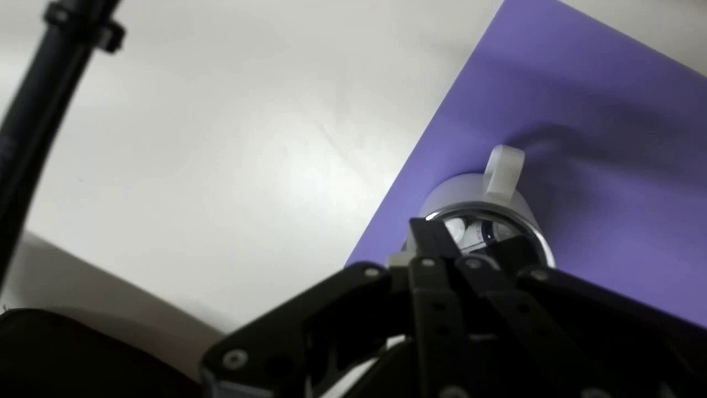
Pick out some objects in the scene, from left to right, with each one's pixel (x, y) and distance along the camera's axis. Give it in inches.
black fabric object: [43, 354], 16.3 in
white mug: [494, 192], 9.1 in
purple sheet: [611, 129], 11.1 in

